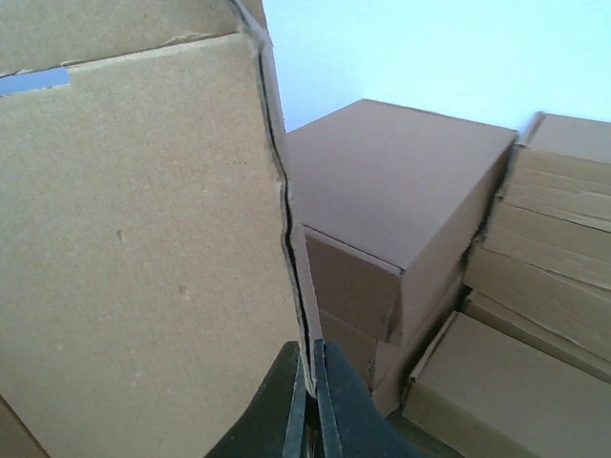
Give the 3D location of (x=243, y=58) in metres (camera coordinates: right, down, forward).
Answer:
(-0.017, -0.049, 0.107)

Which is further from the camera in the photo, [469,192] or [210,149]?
[469,192]

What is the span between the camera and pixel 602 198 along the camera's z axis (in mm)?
272

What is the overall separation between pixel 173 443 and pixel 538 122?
0.371 m

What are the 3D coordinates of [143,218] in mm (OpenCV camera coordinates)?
(-57, -4, 131)

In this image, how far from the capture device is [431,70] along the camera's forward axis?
395 mm

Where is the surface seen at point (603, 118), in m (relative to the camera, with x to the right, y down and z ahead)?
(0.265, -0.097, 0.326)

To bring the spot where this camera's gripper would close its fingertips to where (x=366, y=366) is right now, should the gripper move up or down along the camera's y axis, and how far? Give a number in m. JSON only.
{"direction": "down", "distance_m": 0.063}

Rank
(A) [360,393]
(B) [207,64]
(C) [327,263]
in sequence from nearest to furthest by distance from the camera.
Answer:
(A) [360,393], (B) [207,64], (C) [327,263]

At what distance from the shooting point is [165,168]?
0.403ft

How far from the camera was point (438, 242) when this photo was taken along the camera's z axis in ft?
0.802

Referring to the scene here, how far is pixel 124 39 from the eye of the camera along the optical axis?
0.107m

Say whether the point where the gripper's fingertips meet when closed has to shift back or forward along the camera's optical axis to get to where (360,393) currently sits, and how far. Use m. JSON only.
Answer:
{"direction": "back", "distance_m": 0.028}

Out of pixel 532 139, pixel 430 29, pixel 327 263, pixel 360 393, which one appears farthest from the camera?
pixel 430 29

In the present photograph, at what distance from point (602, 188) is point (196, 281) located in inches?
11.60

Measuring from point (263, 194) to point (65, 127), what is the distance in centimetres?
6.8

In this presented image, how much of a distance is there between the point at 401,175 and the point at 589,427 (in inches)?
8.84

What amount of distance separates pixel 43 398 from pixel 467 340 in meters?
0.306

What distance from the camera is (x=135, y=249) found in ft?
0.450

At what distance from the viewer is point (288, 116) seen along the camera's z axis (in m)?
0.547

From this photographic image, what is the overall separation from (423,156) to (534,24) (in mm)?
152

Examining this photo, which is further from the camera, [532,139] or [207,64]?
[532,139]

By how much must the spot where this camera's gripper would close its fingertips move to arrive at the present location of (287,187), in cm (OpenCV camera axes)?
(-0.7, -4.8, 2.9)

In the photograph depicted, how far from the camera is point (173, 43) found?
0.106m

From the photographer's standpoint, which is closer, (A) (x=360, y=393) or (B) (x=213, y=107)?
(A) (x=360, y=393)

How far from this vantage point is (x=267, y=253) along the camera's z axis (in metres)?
0.132

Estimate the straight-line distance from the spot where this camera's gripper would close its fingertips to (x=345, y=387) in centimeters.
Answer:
2.8
